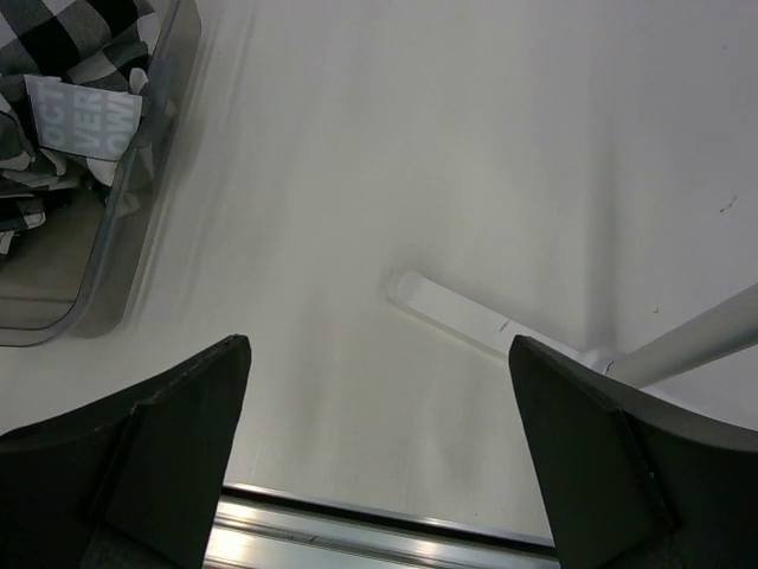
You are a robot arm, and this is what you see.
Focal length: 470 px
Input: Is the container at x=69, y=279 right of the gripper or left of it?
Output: The side of the gripper that the container at x=69, y=279 is on is the left.
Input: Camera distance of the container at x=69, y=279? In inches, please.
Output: In this image, the depth of the container at x=69, y=279 is roughly 17 inches.
